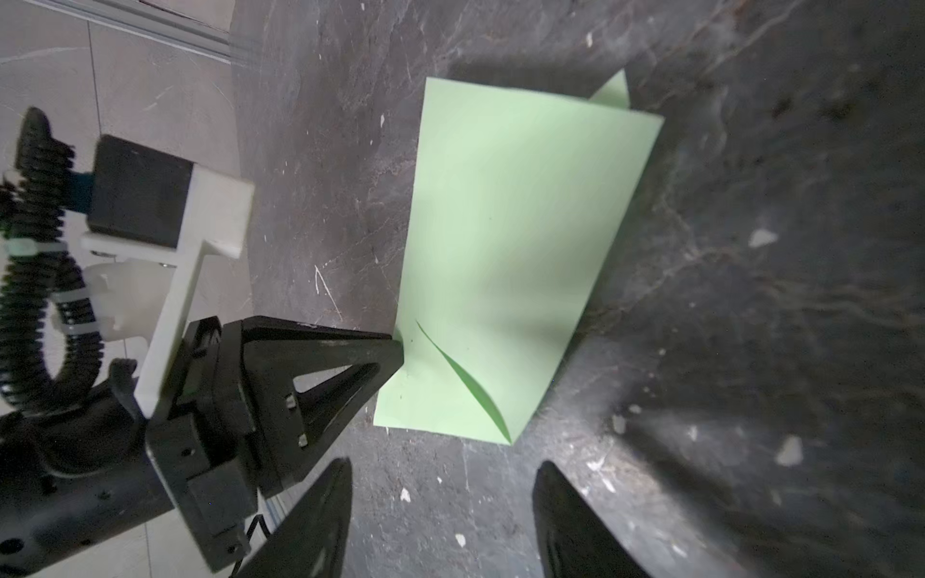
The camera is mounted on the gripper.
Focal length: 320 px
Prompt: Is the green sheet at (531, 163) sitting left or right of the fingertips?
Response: Right for the green sheet at (531, 163).

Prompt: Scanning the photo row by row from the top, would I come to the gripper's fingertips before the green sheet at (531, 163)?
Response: No.

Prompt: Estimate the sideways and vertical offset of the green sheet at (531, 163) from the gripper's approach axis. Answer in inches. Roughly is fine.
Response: Shift 1 in to the right and 3 in up.

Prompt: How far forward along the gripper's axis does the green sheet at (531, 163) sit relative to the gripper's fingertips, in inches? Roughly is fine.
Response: About 2 in along the axis.

